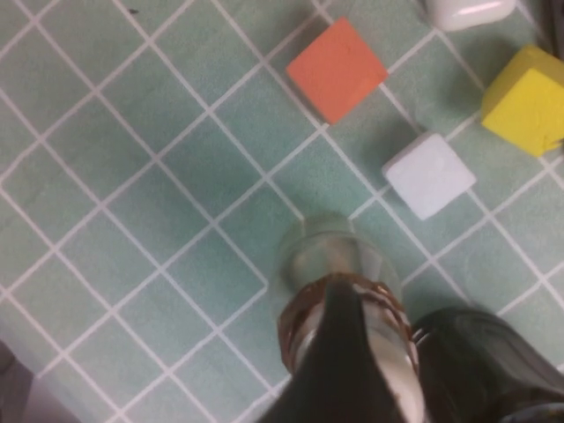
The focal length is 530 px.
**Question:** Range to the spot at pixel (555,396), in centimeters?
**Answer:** 23.0 centimeters

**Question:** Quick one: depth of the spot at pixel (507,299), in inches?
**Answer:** 13.1 inches

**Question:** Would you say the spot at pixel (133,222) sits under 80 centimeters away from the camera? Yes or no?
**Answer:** yes

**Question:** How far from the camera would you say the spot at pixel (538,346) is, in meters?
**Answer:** 0.335 meters

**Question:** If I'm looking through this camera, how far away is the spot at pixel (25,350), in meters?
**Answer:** 0.361 meters

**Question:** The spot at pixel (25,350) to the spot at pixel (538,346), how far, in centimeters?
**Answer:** 33.2 centimeters

